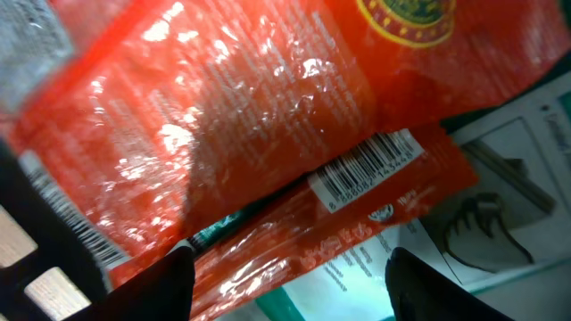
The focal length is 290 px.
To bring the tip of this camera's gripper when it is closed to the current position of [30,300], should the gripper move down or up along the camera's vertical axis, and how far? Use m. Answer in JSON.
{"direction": "down", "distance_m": 0.023}

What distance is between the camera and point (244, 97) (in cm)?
6.7

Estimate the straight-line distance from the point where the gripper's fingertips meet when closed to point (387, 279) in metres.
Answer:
0.035

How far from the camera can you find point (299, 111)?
0.066 metres

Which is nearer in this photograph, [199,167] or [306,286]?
[199,167]

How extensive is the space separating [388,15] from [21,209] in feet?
0.505

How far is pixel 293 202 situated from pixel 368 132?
31 mm

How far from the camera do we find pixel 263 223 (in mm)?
92

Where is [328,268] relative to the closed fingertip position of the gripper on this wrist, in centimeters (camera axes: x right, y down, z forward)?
(1.7, 0.7, 1.4)

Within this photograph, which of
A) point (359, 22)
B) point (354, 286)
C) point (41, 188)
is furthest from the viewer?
point (354, 286)

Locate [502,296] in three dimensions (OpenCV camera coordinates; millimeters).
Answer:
(79, 50, 105)

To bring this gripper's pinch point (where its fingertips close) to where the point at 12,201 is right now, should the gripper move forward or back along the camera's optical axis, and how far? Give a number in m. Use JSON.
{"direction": "forward", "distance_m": 0.024}

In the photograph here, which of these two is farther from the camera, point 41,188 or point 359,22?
point 41,188

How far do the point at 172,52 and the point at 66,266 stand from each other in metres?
0.118

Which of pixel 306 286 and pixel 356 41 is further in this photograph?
pixel 306 286

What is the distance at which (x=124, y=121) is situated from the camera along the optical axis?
73 millimetres

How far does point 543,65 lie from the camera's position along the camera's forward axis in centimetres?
6.8

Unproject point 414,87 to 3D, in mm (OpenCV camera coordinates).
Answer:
(28, -16, 64)

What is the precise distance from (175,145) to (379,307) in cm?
9.9

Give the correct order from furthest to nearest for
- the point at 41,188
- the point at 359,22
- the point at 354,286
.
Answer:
the point at 354,286 → the point at 41,188 → the point at 359,22

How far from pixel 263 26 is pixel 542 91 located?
0.076m

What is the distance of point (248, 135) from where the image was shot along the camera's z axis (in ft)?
0.228

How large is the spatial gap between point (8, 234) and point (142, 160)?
9.0 centimetres

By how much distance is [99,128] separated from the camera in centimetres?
7.5

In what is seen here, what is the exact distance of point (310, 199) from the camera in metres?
0.084

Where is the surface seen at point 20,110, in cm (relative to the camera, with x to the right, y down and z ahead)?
(-7.5, -1.4, 8.1)

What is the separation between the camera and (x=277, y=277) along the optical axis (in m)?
0.095
